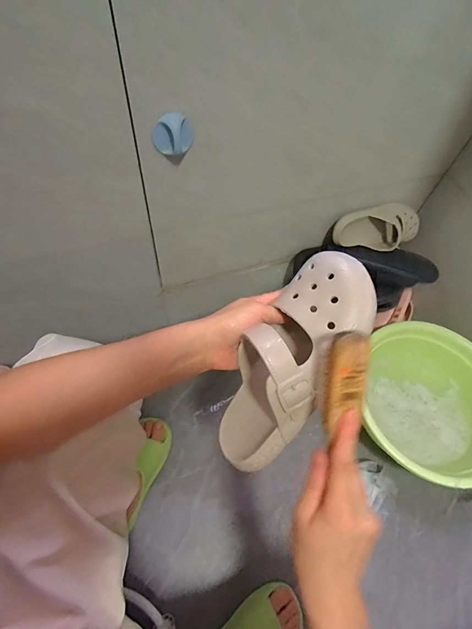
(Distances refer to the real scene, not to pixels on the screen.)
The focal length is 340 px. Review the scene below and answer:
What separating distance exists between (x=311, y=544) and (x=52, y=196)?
577 mm

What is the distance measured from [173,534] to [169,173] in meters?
0.692

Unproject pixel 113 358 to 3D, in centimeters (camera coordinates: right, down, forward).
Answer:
(-11.7, 4.2, 32.2)

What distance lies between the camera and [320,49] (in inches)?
18.24

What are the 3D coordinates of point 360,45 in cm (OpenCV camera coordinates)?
(18.0, -38.9, 48.7)

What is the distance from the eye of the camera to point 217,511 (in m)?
0.721

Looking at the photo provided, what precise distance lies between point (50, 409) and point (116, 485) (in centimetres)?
15.4

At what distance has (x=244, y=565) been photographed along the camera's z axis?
675mm

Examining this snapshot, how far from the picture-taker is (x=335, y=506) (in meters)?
0.283

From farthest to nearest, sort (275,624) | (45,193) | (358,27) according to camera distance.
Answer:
(275,624)
(45,193)
(358,27)

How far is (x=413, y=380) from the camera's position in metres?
0.865

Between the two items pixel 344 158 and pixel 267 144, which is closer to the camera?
pixel 267 144

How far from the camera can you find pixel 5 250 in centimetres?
59.3

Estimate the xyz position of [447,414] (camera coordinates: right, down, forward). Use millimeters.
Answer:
(512, 241, 813)

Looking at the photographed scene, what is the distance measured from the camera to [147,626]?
20.58 inches

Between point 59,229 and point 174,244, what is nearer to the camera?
point 59,229

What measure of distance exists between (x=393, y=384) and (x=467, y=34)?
683 millimetres

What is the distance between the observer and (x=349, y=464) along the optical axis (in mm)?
288

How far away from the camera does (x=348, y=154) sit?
660 mm

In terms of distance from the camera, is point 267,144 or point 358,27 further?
point 267,144

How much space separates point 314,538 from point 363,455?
0.542 m

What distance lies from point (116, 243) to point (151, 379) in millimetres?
417

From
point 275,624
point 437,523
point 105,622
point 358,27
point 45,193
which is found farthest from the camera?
point 437,523
